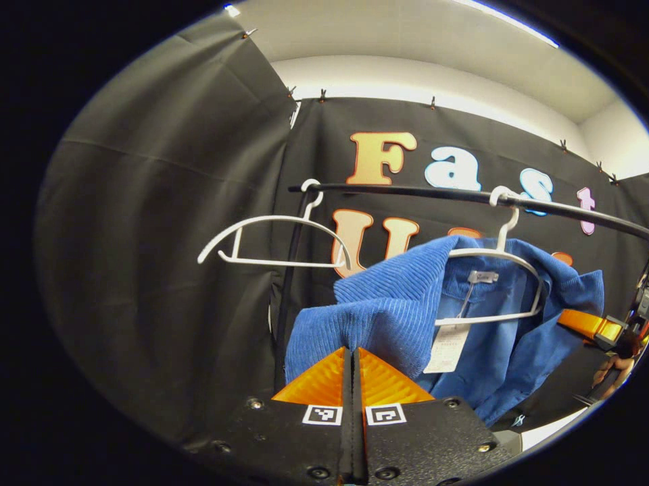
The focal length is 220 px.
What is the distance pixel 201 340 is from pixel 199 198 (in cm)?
52.8

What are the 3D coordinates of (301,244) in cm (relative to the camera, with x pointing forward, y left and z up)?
(88.9, 9.4, -0.5)

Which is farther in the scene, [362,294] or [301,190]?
[301,190]

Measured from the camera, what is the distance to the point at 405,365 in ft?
0.437

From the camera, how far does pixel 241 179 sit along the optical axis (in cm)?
72.2

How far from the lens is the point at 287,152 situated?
92.9 centimetres

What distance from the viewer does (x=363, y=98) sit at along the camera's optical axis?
860 mm

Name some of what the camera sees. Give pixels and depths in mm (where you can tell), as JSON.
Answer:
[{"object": "black rail", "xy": [418, 192], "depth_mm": 277}, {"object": "white hanger", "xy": [501, 240]}, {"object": "blue corduroy jacket", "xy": [389, 314], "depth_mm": 142}, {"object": "paper tag", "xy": [445, 347], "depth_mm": 207}]

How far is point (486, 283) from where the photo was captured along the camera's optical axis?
198 millimetres

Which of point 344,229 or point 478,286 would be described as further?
point 344,229

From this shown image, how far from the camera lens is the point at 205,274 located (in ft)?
2.050

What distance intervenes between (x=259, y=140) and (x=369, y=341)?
899mm

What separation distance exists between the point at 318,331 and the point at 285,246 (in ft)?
2.388

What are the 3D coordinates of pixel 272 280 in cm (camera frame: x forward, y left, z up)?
(89.0, 22.6, -17.9)

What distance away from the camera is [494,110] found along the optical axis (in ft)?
2.091

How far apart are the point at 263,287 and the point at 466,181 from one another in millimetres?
942

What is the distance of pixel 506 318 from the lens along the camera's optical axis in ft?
0.640

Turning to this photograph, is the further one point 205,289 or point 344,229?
point 344,229
